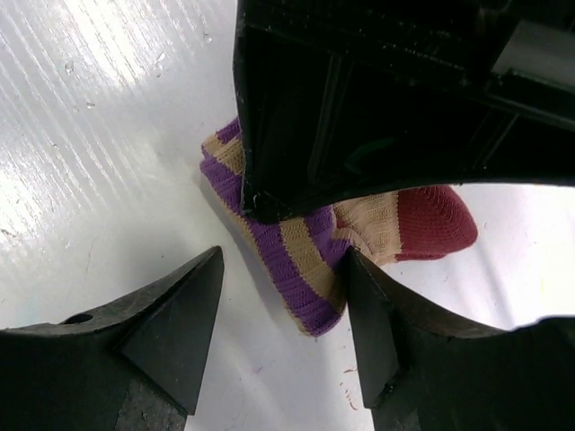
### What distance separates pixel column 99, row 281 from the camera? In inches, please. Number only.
5.3

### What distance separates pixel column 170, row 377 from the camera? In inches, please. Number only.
3.6

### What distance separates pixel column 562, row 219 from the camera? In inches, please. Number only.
9.7

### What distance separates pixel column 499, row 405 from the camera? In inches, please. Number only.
1.7

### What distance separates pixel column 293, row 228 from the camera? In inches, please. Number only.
5.2

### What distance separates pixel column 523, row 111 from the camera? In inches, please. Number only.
2.4

